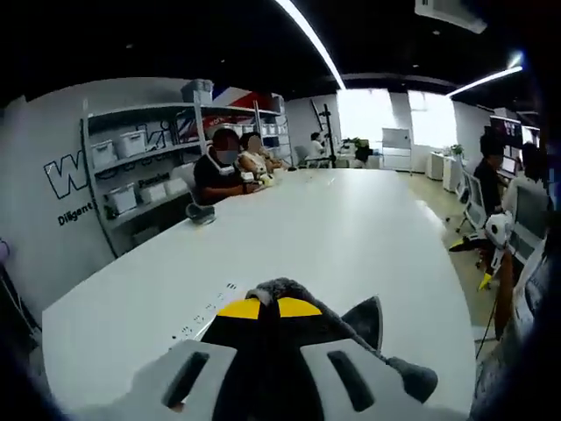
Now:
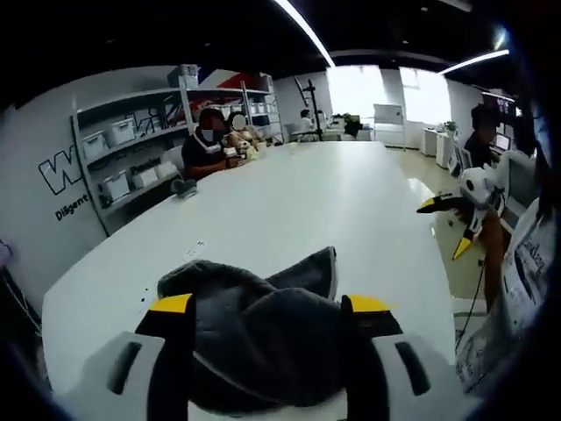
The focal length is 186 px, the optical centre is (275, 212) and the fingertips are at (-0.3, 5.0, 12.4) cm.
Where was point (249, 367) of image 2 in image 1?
out of view
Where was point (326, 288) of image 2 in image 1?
[375, 342]
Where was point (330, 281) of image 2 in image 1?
[378, 336]
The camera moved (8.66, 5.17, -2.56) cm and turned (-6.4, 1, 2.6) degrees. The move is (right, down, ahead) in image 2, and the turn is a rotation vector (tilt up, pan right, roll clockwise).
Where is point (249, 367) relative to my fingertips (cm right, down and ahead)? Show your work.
Same point in image 1: out of view, so can't triangulate
Depth by eye ≈ 12.2 cm
Right of the camera ≈ -2.4 cm
Down from the camera ≈ 14.0 cm
From the fingertips = (right, down, depth) − fingertips = (-2.4, 14.0, 12.2) − (-0.3, 5.0, 12.4) = (-2.1, 9.0, -0.2) cm
If I closed now, would that point be between the fingertips? no
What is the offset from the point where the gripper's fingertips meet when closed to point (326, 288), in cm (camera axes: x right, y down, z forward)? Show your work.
Same point in image 1: (375, 342)
Lens distortion: too large to triangulate
Depth by eye ≈ 29.2 cm
Right of the camera ≈ 8.7 cm
Down from the camera ≈ 13.0 cm
From the fingertips = (right, down, depth) − fingertips = (8.7, 13.0, 29.2) − (-0.3, 5.0, 12.4) = (9.0, 8.0, 16.8) cm
If I closed now, would that point be between the fingertips? no
